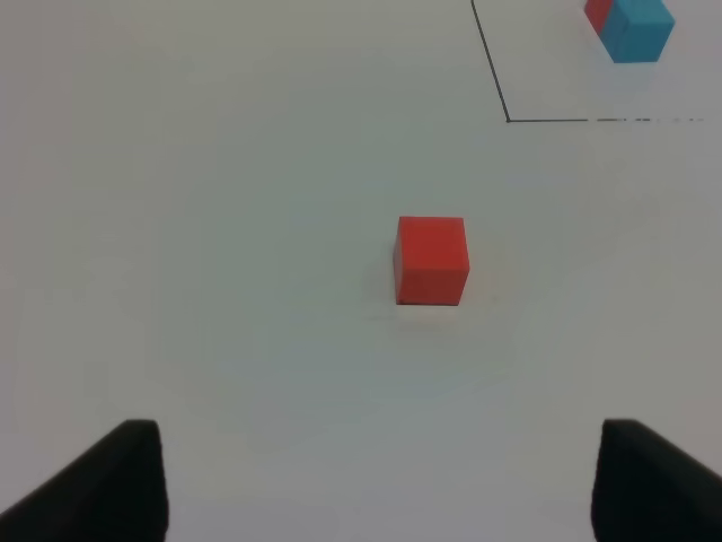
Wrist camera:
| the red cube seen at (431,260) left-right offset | right: 33 mm |
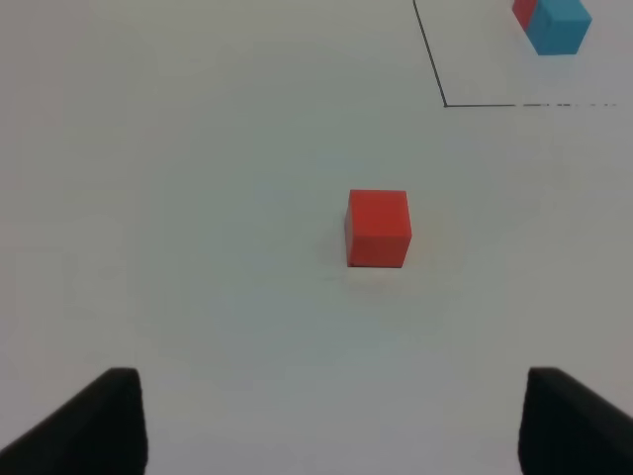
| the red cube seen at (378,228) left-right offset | right: 33 mm |
